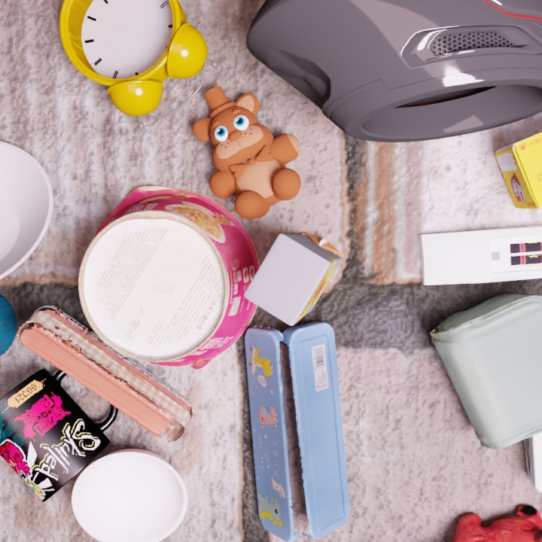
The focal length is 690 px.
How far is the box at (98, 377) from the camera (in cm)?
67.6
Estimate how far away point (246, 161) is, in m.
0.610
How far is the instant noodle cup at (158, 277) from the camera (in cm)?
65.2
